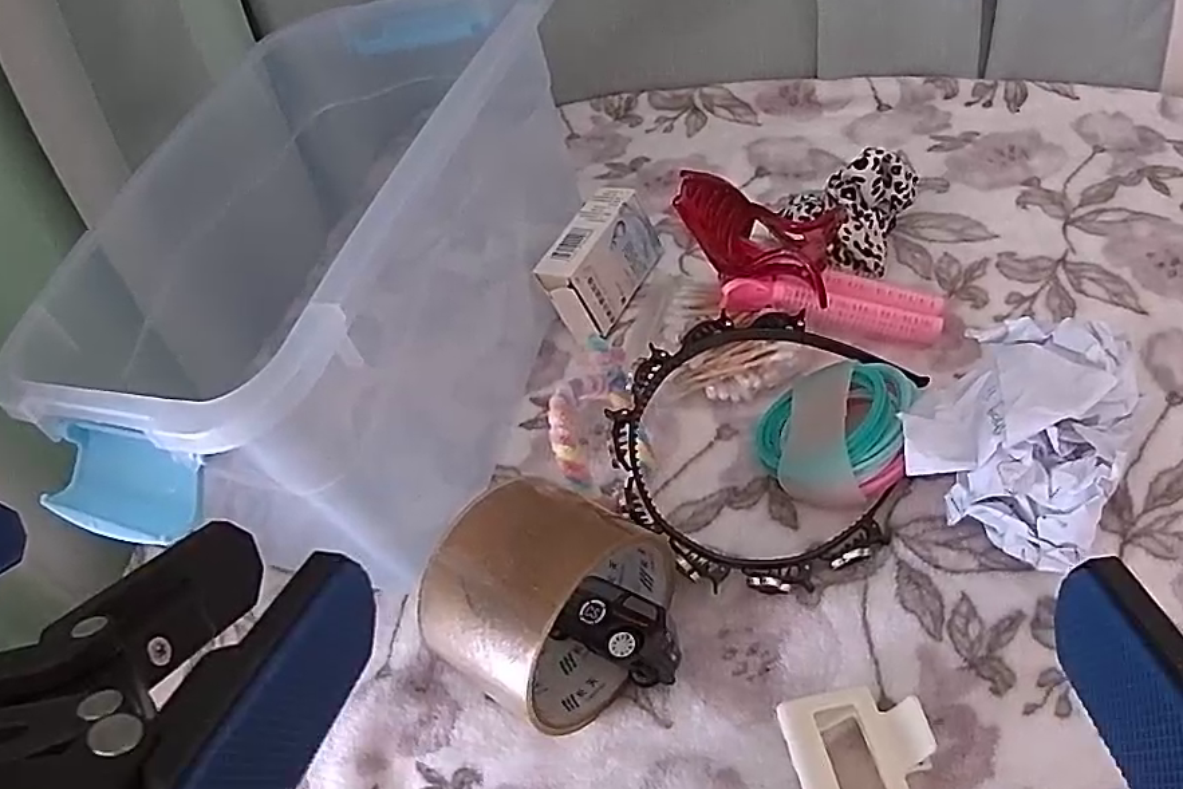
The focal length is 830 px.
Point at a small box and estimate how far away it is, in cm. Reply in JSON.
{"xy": [606, 255], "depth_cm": 43.2}
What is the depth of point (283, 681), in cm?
7.9
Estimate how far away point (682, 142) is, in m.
0.55
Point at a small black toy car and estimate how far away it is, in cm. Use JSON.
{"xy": [618, 620], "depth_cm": 29.2}
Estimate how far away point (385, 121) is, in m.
0.50
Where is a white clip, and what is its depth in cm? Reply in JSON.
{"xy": [847, 745], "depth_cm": 26.2}
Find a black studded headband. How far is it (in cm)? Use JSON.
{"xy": [761, 572], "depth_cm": 31.8}
